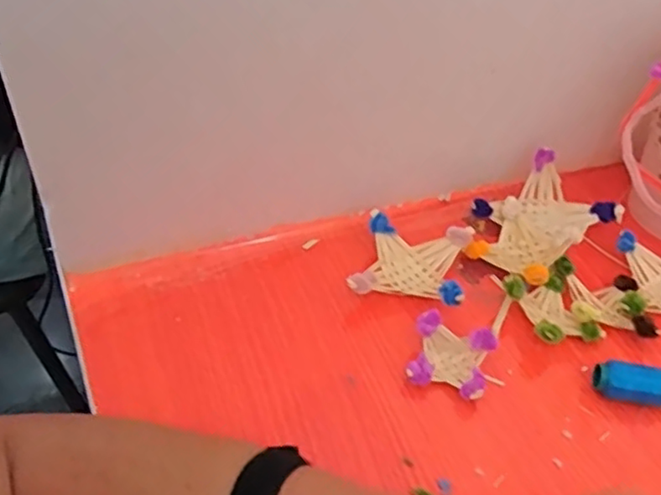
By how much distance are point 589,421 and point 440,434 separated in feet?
0.339

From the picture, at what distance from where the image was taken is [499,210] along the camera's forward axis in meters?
0.552

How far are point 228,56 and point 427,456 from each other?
1.553 ft

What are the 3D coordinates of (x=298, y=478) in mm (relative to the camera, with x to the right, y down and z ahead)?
(-14, 103, 289)

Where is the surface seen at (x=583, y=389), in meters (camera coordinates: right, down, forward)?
(0.181, 0.102, 0.463)

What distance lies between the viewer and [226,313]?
48.7cm

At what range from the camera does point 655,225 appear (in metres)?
0.586

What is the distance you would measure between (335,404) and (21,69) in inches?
14.70

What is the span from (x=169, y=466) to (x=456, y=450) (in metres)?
0.202

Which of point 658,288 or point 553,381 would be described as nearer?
point 553,381

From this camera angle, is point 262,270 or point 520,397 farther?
point 262,270

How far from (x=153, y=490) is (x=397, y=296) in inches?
10.43

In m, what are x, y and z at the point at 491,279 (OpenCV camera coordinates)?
(0.130, 0.026, 0.524)

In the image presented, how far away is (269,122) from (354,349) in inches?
16.63

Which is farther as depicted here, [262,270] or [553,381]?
[262,270]

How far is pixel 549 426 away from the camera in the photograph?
0.434 meters

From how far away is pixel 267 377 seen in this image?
444mm

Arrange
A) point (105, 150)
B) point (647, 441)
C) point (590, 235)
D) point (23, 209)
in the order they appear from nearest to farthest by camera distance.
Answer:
point (647, 441) → point (590, 235) → point (105, 150) → point (23, 209)

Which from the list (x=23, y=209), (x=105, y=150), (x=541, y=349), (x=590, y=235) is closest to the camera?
(x=541, y=349)

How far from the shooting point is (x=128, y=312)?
1.663 ft

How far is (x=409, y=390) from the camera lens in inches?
17.93

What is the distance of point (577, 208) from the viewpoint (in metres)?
0.565

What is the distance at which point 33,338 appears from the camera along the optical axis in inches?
39.84
